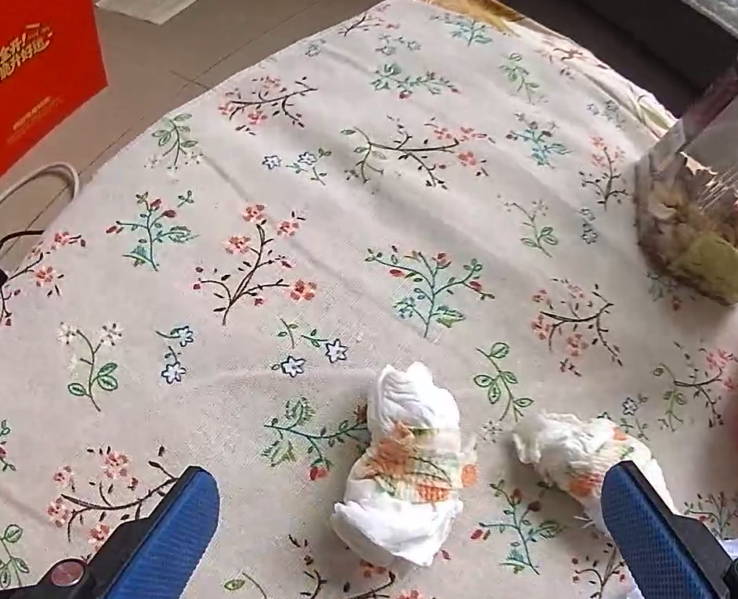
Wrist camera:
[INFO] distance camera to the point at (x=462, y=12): 32.4 centimetres.
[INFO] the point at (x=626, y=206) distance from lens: 26.5 centimetres.
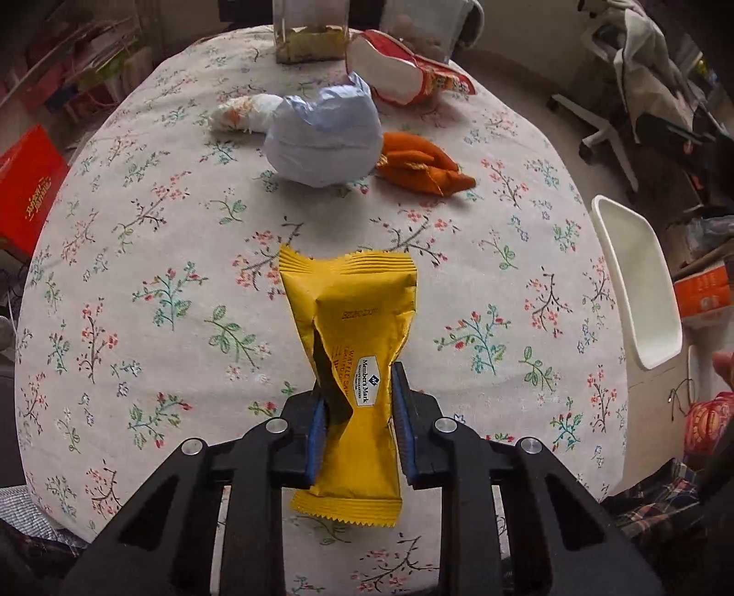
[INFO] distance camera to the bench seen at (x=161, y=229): 17.2 centimetres.
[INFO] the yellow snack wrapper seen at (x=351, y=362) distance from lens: 9.7 centimetres.
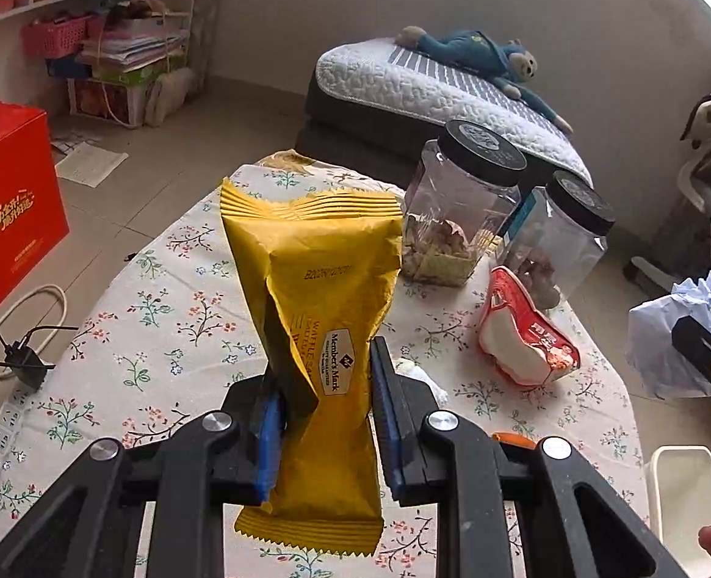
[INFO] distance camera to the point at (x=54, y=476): 17.9 centimetres.
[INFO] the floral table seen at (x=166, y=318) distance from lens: 30.1 centimetres.
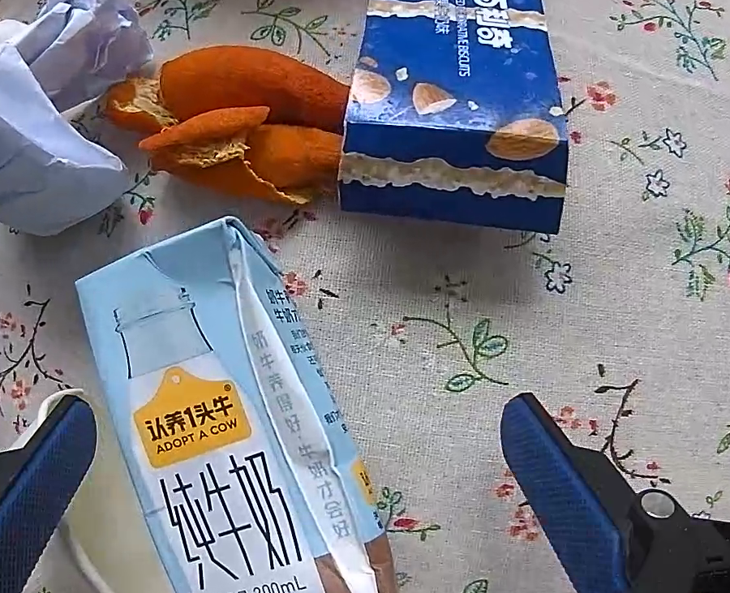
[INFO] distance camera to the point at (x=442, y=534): 13.5 centimetres.
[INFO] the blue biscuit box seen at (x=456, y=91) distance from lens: 11.6 centimetres.
